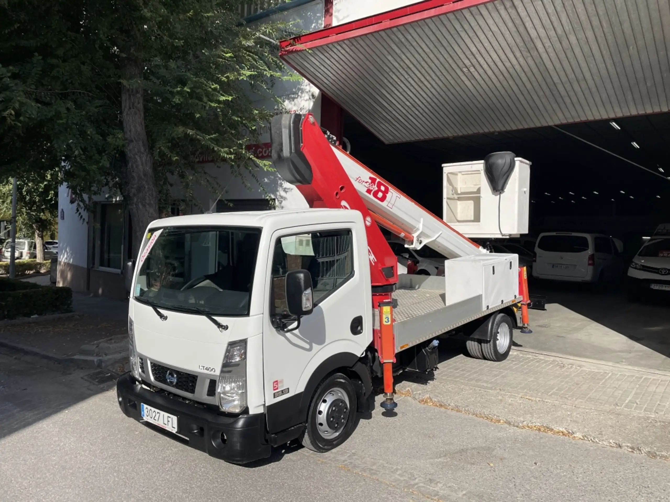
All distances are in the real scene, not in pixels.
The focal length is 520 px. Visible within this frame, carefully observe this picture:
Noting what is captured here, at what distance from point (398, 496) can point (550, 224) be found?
3800cm

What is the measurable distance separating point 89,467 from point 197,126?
5.92 meters

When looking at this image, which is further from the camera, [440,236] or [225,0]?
[225,0]

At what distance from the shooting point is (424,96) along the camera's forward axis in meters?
9.70

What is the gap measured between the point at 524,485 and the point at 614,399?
8.38 feet

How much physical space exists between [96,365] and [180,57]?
5183mm

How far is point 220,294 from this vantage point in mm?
3928

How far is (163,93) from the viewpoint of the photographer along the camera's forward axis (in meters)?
8.11

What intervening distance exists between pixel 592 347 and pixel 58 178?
9107 millimetres

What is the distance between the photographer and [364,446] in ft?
14.9

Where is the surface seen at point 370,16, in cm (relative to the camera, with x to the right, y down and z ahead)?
(58, -381, 838)

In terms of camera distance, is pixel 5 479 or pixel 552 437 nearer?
pixel 5 479

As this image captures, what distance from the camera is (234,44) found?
873cm

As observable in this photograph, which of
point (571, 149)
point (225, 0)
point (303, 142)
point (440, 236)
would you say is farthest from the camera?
point (571, 149)

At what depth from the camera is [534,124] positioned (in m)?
10.1

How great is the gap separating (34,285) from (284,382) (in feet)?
32.8

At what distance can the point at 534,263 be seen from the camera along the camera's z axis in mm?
15305

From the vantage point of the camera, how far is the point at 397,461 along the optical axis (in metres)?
4.26

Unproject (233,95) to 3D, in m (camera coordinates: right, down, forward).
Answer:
(-1.74, -2.68, 8.86)

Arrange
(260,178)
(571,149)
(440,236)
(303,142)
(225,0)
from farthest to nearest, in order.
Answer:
(571,149), (260,178), (225,0), (440,236), (303,142)

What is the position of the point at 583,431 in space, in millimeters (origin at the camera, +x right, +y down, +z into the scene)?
(2312, 1677, 4805)

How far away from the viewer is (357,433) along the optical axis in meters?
4.82
